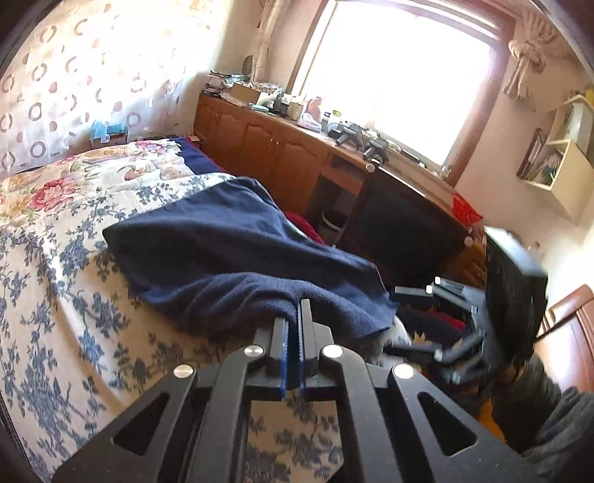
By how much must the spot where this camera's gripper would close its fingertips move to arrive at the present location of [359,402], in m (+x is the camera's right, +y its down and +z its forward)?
(0.019, 0.010, -0.078)

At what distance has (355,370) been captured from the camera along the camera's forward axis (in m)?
0.066

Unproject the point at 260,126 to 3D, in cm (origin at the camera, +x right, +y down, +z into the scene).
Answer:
(-23.9, -83.3, 140.7)

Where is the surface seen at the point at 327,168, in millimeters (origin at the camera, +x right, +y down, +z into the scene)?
(188, -450, 1235)

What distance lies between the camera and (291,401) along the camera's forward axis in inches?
7.02

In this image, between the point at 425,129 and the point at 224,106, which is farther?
the point at 224,106

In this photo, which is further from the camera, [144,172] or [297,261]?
[144,172]

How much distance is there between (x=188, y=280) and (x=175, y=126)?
213.0cm

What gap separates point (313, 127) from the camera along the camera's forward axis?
1353mm

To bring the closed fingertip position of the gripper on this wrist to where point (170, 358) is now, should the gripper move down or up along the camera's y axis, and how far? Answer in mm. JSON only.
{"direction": "down", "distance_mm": 68}

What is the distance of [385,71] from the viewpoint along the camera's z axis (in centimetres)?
118.5

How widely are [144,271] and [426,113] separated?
1.690 m

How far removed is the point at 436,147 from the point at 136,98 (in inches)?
90.91

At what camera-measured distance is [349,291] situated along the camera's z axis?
0.266 metres

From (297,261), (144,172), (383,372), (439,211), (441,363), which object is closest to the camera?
(383,372)

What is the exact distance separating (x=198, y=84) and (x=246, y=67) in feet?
1.634

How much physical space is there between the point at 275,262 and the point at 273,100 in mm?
1747

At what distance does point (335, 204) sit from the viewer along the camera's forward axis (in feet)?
5.404

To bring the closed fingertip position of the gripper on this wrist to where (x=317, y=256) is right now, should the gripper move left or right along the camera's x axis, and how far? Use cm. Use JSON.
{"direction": "right", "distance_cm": 2.6}

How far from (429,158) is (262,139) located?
115.8 cm

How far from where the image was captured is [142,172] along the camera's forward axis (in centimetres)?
83.1

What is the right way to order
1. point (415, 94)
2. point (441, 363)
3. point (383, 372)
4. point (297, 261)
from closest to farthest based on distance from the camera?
point (383, 372), point (441, 363), point (297, 261), point (415, 94)

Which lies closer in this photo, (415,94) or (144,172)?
(144,172)

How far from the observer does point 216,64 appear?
5.034 ft

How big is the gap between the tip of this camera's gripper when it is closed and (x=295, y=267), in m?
0.126

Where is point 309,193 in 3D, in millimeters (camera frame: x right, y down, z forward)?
(90, -326, 1364)

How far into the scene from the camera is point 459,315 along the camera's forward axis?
0.634 ft
